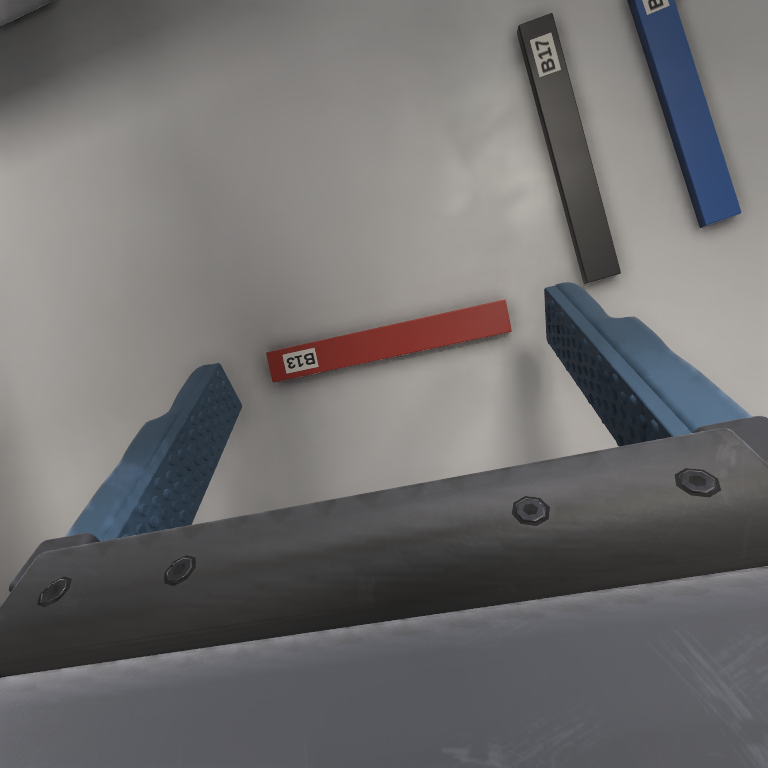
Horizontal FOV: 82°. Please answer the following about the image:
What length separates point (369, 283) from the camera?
18.1cm

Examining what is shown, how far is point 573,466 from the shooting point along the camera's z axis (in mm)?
62

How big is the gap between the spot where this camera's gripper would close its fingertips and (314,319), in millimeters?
46

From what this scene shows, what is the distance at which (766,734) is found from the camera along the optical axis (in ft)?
0.114

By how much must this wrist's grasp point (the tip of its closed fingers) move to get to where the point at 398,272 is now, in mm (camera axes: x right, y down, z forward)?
(7, -34, 27)

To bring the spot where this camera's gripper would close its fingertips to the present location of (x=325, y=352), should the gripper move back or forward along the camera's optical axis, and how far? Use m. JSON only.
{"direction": "forward", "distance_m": 0.029}

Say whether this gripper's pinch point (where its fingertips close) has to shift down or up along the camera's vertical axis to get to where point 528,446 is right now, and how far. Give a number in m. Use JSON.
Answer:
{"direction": "down", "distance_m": 0.037}

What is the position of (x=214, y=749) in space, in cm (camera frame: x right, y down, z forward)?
(-1.7, 3.6, 4.3)

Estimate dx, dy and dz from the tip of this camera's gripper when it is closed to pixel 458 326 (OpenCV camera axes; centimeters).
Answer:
(3.0, -1.1, 2.2)

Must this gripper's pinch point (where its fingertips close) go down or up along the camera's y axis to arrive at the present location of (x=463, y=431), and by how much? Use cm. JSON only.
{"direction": "down", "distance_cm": 3.1}

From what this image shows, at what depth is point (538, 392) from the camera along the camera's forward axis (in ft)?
0.581

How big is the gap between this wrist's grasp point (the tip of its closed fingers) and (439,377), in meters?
0.038

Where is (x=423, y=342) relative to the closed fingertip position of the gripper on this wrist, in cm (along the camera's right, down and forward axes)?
(1.7, -0.5, 2.4)

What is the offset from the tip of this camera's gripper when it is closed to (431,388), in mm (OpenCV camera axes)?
(20, 13, 29)

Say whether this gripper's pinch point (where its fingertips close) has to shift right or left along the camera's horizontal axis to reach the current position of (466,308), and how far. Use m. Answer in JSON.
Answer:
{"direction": "right", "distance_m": 0.034}

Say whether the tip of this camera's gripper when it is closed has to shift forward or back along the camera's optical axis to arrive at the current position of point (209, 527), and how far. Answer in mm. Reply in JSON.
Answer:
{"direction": "back", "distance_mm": 83}

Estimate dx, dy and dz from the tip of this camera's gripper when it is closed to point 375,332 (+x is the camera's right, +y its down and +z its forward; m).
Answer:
(-0.003, -0.010, 0.026)

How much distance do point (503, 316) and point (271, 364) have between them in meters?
0.096
